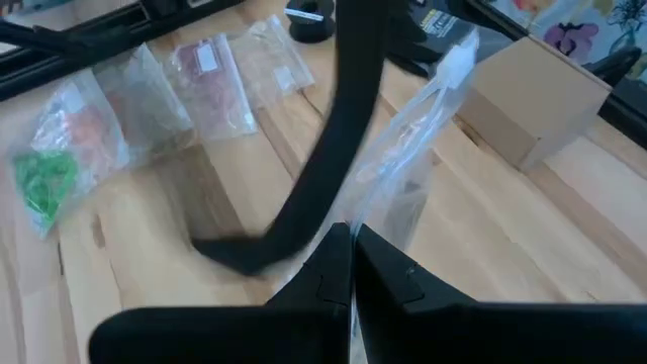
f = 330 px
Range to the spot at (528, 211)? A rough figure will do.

approximately 32 centimeters

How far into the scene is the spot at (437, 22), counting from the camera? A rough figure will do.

approximately 43 centimeters

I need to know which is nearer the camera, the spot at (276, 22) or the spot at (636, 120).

the spot at (636, 120)

